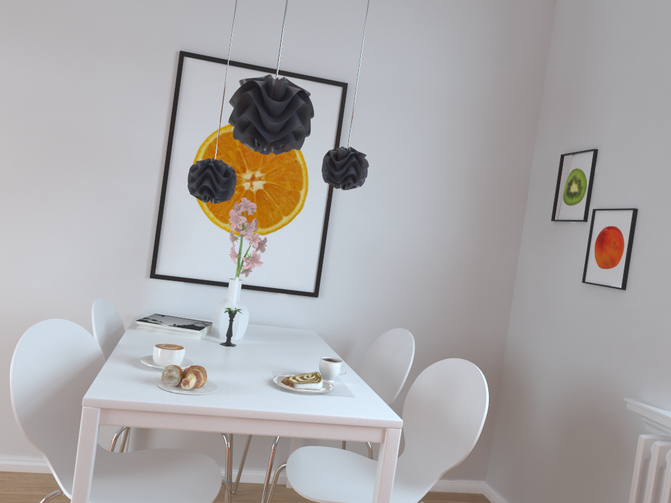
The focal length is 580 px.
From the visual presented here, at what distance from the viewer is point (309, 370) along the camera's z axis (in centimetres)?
201

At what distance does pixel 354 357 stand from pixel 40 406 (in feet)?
5.17

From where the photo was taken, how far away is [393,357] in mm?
2604

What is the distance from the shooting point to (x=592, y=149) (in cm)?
257

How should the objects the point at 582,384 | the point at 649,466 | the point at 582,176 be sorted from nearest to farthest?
the point at 649,466
the point at 582,384
the point at 582,176

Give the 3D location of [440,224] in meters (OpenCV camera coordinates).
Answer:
(0.63, -0.10, 2.97)

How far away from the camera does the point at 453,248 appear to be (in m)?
2.99

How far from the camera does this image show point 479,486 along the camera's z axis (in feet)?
10.0

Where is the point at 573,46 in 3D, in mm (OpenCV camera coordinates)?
(1246, -970, 2831)

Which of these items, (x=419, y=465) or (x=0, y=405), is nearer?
(x=419, y=465)

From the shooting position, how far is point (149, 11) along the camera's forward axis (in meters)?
2.63

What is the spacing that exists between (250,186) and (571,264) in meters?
1.52

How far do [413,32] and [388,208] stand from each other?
0.88 meters

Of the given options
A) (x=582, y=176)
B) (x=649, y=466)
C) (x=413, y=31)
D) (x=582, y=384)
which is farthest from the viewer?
(x=413, y=31)

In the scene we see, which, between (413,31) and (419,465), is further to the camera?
(413,31)

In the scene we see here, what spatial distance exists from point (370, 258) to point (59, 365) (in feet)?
5.12

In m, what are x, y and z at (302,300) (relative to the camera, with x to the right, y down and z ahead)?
(-0.08, 0.27, 2.84)

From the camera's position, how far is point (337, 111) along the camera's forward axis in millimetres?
2820

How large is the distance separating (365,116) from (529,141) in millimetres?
897

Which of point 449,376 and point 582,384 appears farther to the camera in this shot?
point 582,384

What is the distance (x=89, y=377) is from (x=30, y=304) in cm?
88

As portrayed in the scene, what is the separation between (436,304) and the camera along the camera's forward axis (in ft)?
9.79

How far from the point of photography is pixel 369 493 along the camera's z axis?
1845 mm
